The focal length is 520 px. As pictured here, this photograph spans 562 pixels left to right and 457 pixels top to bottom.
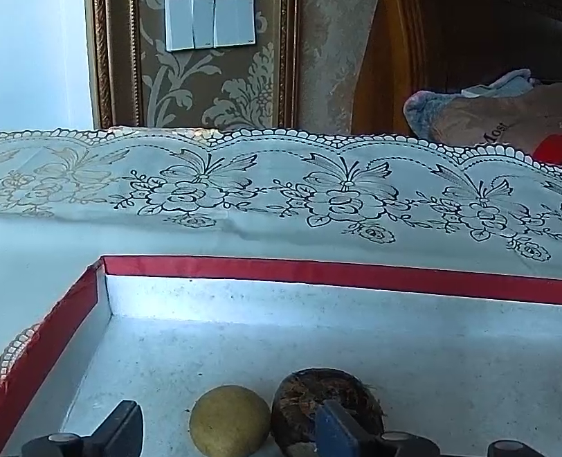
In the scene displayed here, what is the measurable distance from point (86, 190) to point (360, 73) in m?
0.894

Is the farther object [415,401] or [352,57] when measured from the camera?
[352,57]

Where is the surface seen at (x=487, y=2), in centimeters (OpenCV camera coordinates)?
(60.6, -66.5, 132.4)

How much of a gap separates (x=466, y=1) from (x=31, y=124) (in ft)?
3.644

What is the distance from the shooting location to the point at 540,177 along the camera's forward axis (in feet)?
1.608

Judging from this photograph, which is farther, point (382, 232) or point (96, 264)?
point (382, 232)

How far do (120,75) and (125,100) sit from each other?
0.136ft

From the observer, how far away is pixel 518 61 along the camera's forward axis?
1.498 m

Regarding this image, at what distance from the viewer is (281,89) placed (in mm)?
973

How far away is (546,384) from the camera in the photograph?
22.3cm

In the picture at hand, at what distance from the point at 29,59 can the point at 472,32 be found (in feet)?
3.596

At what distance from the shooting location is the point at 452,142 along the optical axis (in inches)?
39.23

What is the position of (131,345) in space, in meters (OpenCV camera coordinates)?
(-0.071, 0.055, 0.235)

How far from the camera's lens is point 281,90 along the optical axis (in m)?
0.973

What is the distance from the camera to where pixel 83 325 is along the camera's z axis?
22.3cm

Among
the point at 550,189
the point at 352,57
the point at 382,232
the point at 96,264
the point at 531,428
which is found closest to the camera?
the point at 531,428

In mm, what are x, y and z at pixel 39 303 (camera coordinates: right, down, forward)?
(-131, 39, 259)

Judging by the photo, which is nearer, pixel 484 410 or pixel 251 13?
pixel 484 410

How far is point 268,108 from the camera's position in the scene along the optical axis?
3.201 ft

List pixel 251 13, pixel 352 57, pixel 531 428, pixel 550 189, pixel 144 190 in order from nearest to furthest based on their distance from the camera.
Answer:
1. pixel 531 428
2. pixel 144 190
3. pixel 550 189
4. pixel 251 13
5. pixel 352 57

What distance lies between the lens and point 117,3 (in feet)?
2.260

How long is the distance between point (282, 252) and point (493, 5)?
55.02 inches

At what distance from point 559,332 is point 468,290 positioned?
0.211 ft
